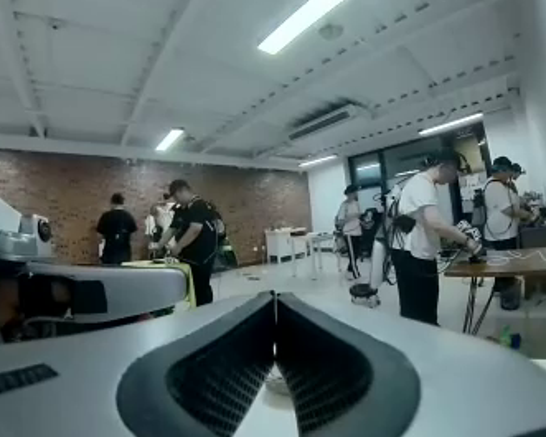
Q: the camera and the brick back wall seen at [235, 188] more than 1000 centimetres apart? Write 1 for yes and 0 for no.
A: 0
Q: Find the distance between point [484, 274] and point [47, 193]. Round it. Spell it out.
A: five hundred sixty-five centimetres
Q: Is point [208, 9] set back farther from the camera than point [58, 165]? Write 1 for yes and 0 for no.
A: 0
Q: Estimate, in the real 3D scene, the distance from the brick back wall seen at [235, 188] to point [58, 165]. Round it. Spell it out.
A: three hundred fifty-eight centimetres
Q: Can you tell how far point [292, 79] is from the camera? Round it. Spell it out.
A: two hundred ninety-two centimetres
